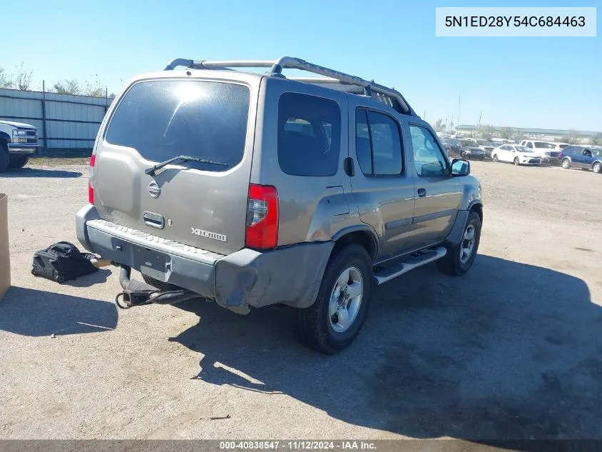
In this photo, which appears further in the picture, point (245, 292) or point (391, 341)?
point (391, 341)

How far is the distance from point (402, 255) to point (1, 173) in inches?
504

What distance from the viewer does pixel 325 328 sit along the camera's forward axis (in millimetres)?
4133

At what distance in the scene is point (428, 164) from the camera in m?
5.63

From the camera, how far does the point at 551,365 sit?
175 inches

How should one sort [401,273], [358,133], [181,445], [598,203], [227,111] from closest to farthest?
1. [181,445]
2. [227,111]
3. [358,133]
4. [401,273]
5. [598,203]

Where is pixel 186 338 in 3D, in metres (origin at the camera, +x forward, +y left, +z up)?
(4.39, 0.97, -0.95)

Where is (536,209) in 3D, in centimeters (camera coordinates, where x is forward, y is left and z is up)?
(1387, -631, 44)

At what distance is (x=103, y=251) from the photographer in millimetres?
4134

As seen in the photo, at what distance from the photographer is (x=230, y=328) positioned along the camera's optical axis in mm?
4633

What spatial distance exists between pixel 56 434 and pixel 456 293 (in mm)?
4622

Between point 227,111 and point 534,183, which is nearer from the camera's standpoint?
point 227,111

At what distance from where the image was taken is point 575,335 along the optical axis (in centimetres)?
514

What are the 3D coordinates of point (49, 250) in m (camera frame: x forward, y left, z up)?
(5.55, 2.70, -0.27)

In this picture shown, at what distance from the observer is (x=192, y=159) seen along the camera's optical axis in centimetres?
363

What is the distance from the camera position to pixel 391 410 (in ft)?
11.7

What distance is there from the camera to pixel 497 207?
13.7 meters

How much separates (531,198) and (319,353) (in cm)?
1412

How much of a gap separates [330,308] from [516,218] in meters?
9.10

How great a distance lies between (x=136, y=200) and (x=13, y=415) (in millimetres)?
1636

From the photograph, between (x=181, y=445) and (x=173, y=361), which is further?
(x=173, y=361)

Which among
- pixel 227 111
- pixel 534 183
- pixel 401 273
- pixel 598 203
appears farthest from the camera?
pixel 534 183

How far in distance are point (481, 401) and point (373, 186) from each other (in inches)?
74.8
